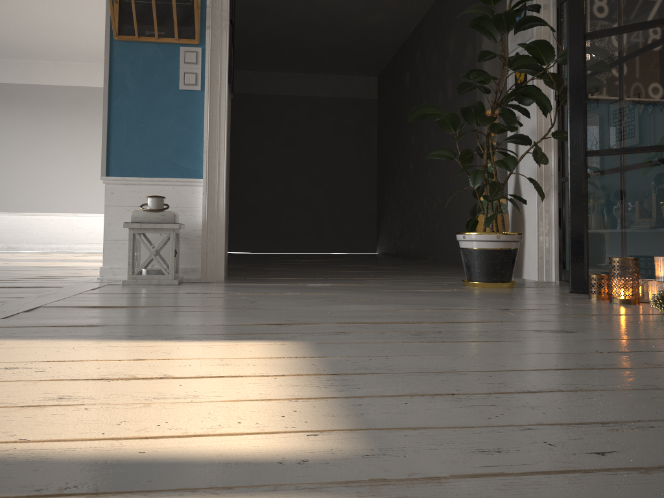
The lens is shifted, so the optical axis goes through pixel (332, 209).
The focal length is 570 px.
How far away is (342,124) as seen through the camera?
9651 mm

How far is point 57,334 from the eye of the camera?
149 centimetres

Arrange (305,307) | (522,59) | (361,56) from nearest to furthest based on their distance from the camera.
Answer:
(305,307)
(522,59)
(361,56)

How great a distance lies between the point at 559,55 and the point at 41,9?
6348 millimetres

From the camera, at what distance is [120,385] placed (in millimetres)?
989

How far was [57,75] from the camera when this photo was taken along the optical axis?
9.08 metres

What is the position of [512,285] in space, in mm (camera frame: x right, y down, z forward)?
(969, 407, 3079)

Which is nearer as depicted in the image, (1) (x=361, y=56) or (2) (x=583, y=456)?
(2) (x=583, y=456)

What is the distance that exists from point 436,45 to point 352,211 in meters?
3.71

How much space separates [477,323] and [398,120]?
673 centimetres

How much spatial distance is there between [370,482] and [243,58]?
28.6ft

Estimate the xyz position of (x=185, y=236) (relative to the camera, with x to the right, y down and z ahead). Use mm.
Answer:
(-859, 156, 3371)

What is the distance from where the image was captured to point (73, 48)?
8424mm

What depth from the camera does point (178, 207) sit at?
3.37 meters

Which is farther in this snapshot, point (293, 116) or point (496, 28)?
point (293, 116)

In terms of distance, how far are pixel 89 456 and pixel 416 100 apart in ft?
23.0

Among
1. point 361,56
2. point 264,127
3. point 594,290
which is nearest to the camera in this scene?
point 594,290

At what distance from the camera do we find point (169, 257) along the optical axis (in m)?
3.06

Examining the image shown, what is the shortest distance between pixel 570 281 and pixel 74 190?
27.0ft

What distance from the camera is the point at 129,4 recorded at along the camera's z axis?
11.1 feet

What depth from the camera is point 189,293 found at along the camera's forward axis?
8.47 feet

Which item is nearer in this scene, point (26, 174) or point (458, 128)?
point (458, 128)

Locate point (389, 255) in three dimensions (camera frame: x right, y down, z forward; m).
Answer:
(0.87, 0.69, 8.67)
